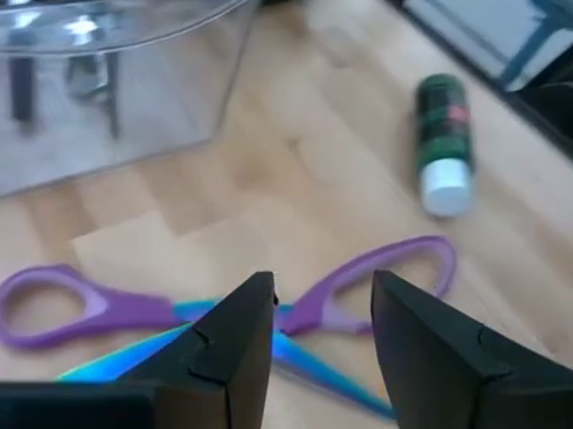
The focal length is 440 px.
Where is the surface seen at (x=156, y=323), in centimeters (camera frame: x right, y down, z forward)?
(-5.4, 4.5, 18.3)

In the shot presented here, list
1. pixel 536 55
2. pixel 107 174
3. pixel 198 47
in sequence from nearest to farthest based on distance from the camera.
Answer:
pixel 107 174
pixel 198 47
pixel 536 55

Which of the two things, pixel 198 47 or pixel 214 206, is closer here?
pixel 214 206

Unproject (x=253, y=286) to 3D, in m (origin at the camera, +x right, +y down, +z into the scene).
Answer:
(-0.007, 0.016, 0.096)

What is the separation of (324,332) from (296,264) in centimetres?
3.7

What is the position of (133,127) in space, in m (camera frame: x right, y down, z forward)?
(-0.086, -0.049, 0.247)

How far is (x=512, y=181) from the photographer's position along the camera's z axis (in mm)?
290

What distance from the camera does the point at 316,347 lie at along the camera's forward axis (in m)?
0.20

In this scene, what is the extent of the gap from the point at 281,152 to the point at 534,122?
0.20 m

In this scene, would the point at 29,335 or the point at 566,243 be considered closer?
the point at 29,335

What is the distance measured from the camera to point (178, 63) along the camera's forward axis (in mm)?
290

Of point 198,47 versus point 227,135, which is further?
point 198,47

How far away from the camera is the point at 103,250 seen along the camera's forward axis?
7.99 inches

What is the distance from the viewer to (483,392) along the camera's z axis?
0.06 meters

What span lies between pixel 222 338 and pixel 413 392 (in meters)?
0.04

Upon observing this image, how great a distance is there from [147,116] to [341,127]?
120 millimetres

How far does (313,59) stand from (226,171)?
0.431ft

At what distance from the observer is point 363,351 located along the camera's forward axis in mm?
200

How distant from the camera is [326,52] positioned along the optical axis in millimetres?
332

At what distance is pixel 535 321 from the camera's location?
0.753 ft

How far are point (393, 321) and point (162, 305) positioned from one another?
12.4 centimetres

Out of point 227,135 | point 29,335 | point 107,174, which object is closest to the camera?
point 29,335

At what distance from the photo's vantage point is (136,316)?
0.598ft
